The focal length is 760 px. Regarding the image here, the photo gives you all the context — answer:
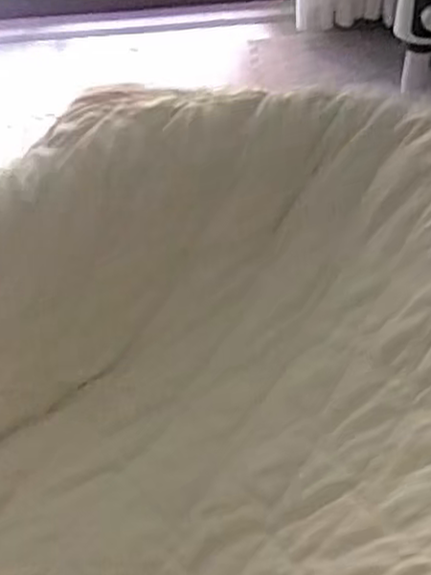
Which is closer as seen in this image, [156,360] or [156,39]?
[156,360]

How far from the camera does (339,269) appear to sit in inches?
27.31

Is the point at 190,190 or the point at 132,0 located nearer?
the point at 190,190

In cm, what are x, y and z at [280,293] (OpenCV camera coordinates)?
(6.0, 0.5, 71.3)

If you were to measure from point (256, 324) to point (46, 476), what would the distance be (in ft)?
0.755

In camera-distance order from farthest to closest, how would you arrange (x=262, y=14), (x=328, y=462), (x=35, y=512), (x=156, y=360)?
(x=262, y=14) > (x=156, y=360) > (x=35, y=512) > (x=328, y=462)

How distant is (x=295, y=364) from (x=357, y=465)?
0.121 m

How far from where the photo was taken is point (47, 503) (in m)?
0.655

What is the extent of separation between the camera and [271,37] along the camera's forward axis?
2.231 meters

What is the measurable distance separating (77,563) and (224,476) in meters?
0.136

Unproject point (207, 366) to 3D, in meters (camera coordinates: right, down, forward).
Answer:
(-0.008, 0.073, 0.714)

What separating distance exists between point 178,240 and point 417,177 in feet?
0.754

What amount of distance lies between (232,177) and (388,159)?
0.493 feet

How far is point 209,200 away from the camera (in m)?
0.746

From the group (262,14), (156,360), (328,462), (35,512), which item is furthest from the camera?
(262,14)

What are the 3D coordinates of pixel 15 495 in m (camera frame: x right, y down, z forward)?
(-0.171, 0.177, 0.659)

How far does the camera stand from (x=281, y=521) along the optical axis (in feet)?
1.937

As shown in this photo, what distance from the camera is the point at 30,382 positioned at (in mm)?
712

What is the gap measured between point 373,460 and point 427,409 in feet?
0.177

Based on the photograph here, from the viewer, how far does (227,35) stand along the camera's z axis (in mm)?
2263

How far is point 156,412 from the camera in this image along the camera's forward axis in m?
0.699

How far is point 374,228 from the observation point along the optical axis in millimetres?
689

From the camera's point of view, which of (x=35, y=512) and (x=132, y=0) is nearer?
(x=35, y=512)
